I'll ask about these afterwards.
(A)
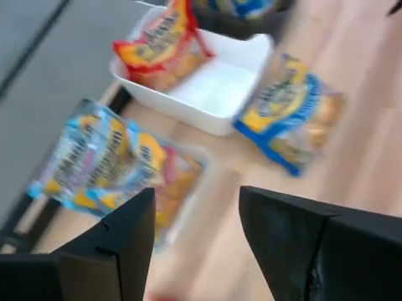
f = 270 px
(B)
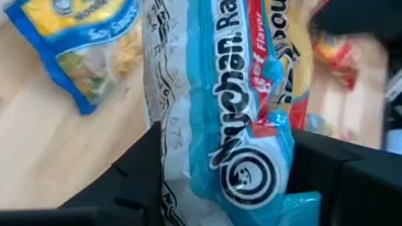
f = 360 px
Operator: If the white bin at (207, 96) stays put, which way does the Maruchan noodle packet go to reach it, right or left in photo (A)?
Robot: left
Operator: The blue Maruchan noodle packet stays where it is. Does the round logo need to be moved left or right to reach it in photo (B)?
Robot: left
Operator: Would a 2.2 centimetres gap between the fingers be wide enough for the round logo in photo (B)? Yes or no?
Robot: yes
